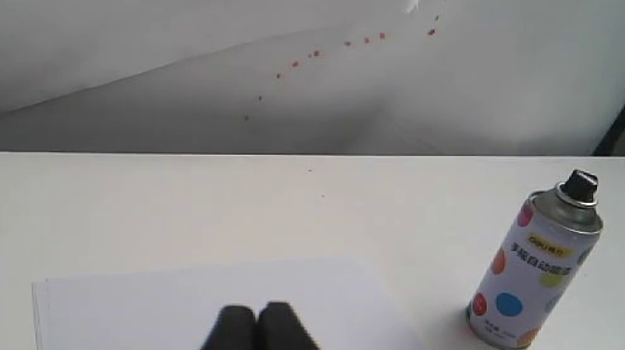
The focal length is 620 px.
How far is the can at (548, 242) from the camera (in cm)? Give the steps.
True span ≈ 16.6 cm
Edges: (492, 345), (587, 173)
Span in the image = √((587 − 492)² + (345 − 173)²) = 196 px
Distance from the camera = focal length × true span ÷ span in the image = 620 × 16.6 ÷ 196 = 52.5 cm
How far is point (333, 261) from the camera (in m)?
0.598
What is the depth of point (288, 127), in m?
0.834
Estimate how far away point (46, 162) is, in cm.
62.4
